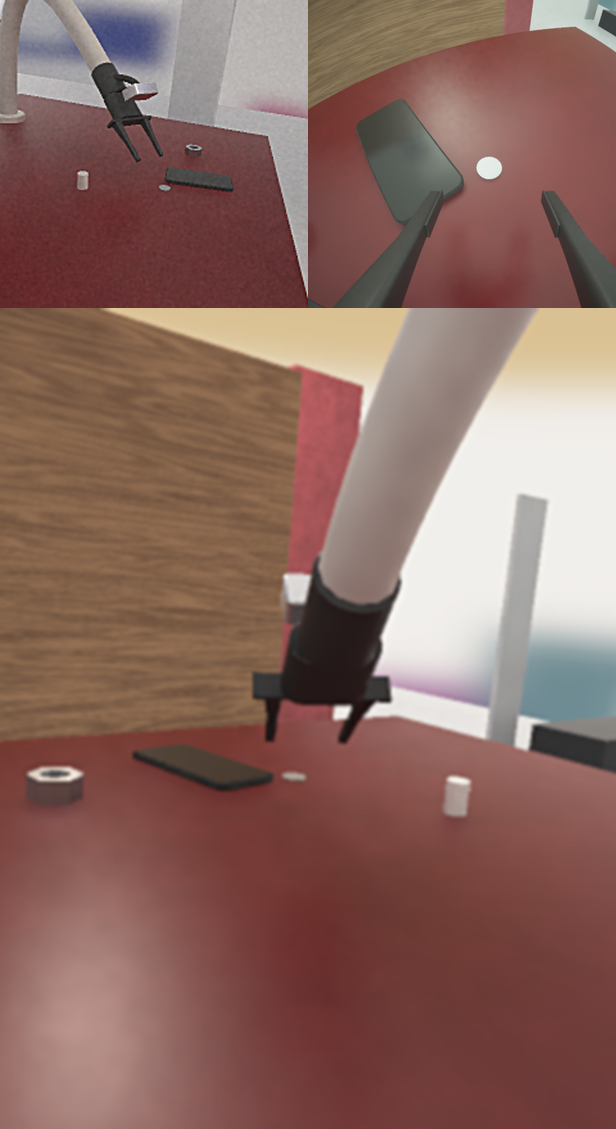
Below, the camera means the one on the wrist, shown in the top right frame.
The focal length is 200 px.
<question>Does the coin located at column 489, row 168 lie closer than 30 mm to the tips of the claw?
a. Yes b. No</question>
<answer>b</answer>
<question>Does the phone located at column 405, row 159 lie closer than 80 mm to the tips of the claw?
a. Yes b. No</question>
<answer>b</answer>
